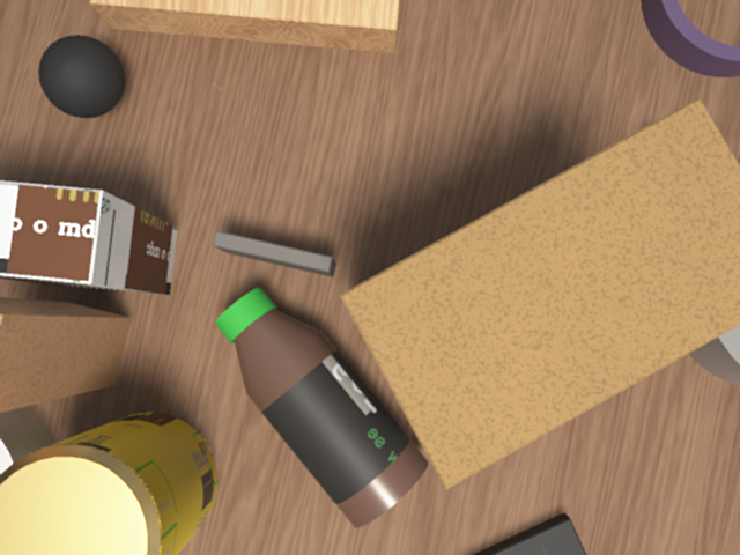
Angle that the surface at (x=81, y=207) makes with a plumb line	90 deg
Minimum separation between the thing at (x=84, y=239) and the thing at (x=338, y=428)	3 cm
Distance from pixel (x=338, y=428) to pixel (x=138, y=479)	10 cm
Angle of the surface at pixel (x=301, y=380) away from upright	81 deg
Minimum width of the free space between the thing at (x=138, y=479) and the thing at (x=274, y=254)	9 cm
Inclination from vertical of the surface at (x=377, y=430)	48 deg
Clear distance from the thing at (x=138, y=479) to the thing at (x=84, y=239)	6 cm
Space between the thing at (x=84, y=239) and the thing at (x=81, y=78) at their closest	5 cm
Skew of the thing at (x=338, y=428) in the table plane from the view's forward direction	39 deg
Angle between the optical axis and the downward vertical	4 deg
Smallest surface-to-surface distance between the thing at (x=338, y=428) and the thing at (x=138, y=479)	4 cm
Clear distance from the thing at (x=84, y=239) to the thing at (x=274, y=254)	3 cm
